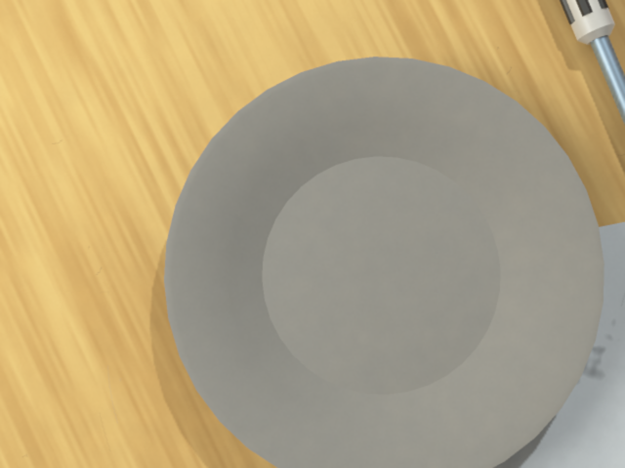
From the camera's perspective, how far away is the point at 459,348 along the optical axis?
407 mm

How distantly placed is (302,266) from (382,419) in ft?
0.227

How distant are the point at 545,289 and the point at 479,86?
0.085m

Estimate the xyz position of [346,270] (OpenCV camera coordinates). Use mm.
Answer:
(14, 15, 410)

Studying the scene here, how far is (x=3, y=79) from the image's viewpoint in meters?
0.422

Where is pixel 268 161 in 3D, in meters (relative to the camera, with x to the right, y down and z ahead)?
(-0.018, -0.029, 0.406)

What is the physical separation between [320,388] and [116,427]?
0.085 meters

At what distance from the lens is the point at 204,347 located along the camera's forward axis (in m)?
0.394

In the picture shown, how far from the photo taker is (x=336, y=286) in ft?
1.344

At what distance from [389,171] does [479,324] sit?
0.072 metres

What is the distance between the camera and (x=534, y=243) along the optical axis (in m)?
0.405

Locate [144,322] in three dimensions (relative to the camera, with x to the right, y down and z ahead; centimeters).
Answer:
(-6.9, 3.6, 41.3)

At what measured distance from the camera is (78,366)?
411mm

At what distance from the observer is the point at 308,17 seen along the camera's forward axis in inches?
16.70

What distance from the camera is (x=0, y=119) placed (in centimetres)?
42.0

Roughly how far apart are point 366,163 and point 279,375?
0.307 ft

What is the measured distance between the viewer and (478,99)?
1.317ft

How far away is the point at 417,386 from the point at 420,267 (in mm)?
48
